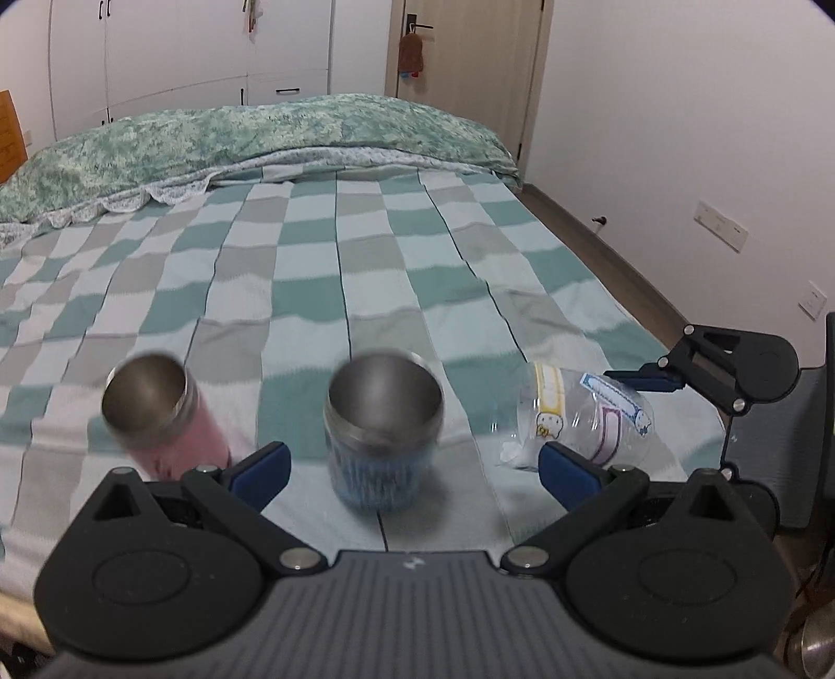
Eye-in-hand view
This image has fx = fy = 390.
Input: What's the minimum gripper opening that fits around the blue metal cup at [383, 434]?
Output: roughly 7.4 centimeters
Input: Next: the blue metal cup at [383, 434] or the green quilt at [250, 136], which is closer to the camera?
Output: the blue metal cup
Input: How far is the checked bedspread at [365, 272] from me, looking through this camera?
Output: roughly 56.0 centimeters
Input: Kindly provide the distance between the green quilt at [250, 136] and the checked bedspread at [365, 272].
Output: roughly 60.5 centimeters
